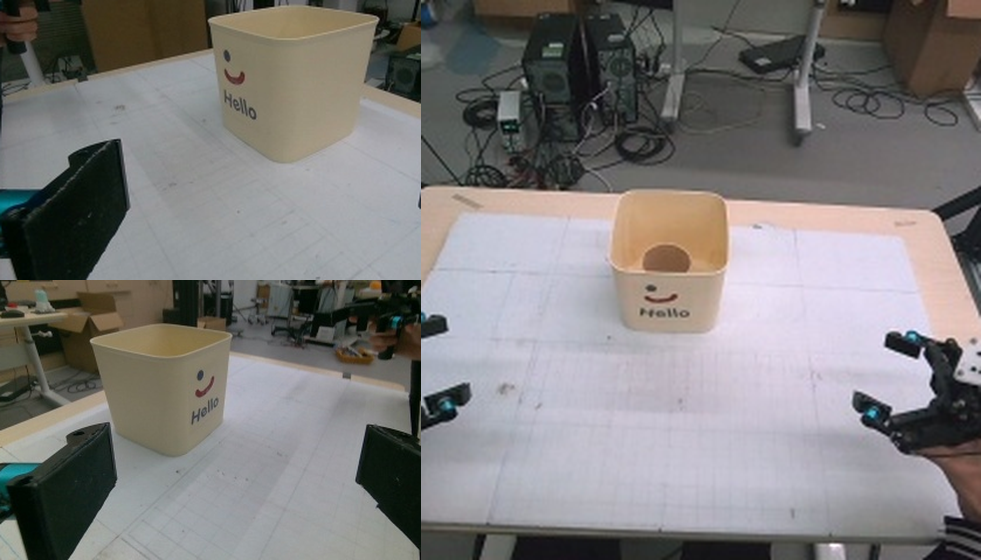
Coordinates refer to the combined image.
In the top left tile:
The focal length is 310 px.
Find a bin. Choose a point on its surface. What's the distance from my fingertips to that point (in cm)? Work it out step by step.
Where the fingertips would meet: at (264, 155), depth ≈ 11.2 cm
Bin: at (295, 74), depth ≈ 30.1 cm
Forward = object depth − fingertip depth = 30.1 − 11.2 = 18.9 cm
Right of the fingertips ≈ 4.5 cm
Down from the fingertips ≈ -6.8 cm
Total distance = √(forward² + right² + down²) = √(18.9² + 4.5² + (-6.8)²) = 20.6 cm
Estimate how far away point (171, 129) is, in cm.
44.2
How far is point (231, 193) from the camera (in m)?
0.31
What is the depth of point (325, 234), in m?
0.26
